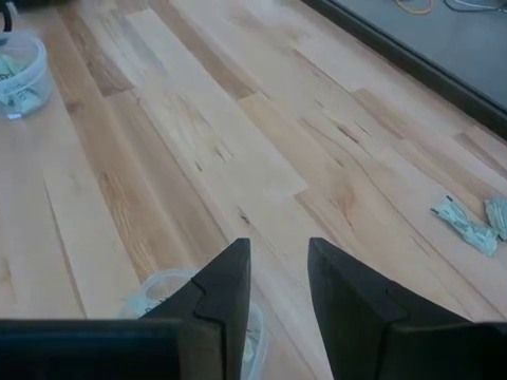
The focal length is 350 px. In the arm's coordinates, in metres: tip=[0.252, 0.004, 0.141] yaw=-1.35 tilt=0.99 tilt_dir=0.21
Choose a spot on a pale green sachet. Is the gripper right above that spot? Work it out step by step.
Pale green sachet: pixel (476, 233)
Going straight down, the gripper lands at: (257, 355)
Error right in the picture: about 0.192 m
Error up in the picture: about 0.099 m
Picture right, in the arm's axes = (cos(yaw), sin(yaw)) = (cos(-1.35), sin(-1.35)) = (0.219, -0.976)
Picture up, in the arm's axes = (-sin(yaw), cos(yaw)) = (0.976, 0.219)
Move = error right * picture right + error up * picture up = 0.192 * (0.219, -0.976) + 0.099 * (0.976, 0.219) = (0.139, -0.166) m
Target = tip + move = (0.252, 0.004) + (0.139, -0.166) = (0.391, -0.162) m
Length of the move = sqrt(0.139^2 + (-0.166)^2) = 0.217 m
Lined up (within 0.02 m)? 0.217 >= 0.02, so no
